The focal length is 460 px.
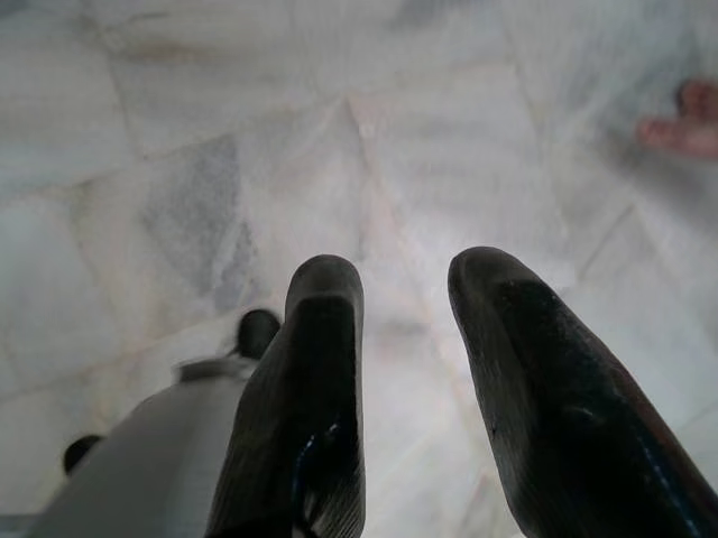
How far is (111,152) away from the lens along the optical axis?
607 millimetres

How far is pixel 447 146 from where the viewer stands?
2.158 ft

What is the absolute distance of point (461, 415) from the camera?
2.119 ft

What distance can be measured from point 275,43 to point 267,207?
0.233 meters

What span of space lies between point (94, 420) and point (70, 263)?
0.679ft

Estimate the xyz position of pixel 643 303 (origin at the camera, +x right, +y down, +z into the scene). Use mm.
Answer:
(431, 58, 691)

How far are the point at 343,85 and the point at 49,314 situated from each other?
499 millimetres

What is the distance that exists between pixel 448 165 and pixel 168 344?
459 millimetres

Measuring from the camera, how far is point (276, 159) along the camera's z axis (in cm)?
62.8

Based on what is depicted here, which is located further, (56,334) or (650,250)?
(650,250)

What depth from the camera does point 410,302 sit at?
25.38 inches

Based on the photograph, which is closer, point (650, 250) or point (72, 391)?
point (72, 391)

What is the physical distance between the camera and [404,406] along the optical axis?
2.098 feet

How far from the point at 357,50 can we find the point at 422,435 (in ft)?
1.811

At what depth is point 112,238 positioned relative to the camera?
0.602 metres

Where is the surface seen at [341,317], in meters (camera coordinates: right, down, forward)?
(-0.003, 0.008, 0.071)

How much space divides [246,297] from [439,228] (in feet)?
0.941

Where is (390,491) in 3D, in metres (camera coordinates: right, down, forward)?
(0.043, 0.316, 0.636)

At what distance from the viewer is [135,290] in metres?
0.602

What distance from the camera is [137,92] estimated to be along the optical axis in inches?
24.12
